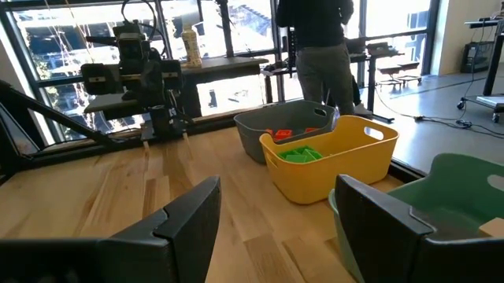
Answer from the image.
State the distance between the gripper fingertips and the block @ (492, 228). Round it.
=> ~9 inches
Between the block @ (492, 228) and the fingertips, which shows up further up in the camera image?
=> the fingertips
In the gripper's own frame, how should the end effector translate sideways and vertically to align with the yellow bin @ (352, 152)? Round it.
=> right by 5 inches, down by 3 inches
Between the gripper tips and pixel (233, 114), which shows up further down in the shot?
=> the gripper tips
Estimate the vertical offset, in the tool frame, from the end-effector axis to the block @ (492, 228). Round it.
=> down by 4 inches
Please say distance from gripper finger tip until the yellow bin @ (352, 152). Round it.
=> ~11 inches
